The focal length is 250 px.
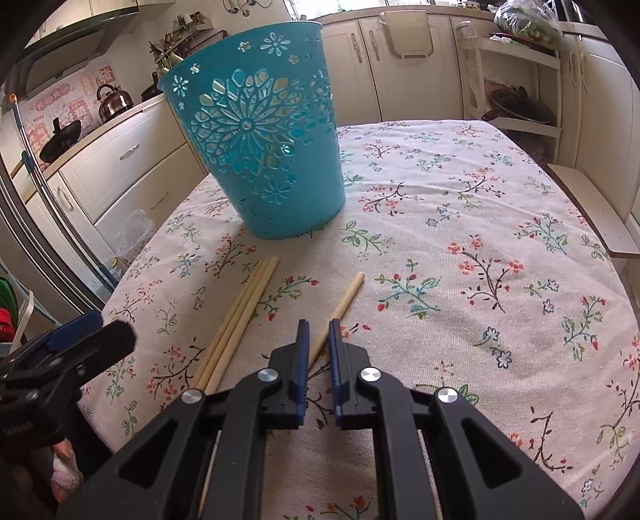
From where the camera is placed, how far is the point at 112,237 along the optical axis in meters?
0.834

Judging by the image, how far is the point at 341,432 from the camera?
3.61 inches

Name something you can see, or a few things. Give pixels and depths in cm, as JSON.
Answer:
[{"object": "teal basket", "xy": [260, 152], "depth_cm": 14.2}, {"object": "single chopstick", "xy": [344, 302], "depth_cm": 14.0}, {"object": "bench", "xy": [480, 224], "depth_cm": 15.2}]

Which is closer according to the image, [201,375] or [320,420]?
[320,420]

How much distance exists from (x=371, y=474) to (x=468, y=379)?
2.36 inches

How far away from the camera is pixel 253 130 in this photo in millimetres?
130

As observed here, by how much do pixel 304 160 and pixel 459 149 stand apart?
209mm

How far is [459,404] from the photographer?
5.9cm

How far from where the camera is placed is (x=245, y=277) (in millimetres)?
180

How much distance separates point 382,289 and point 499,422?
99mm

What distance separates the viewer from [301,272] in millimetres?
169

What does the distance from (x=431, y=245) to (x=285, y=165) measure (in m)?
0.112

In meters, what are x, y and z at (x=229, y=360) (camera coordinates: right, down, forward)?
(-0.054, 0.055, 0.132)

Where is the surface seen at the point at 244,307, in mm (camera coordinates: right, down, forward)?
(-50, 26, 156)

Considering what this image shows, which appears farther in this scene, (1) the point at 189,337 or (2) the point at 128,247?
(2) the point at 128,247

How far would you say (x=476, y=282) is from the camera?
12.3 centimetres

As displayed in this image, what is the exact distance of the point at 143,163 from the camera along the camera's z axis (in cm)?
94.6

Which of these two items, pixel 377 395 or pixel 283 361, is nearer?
pixel 377 395
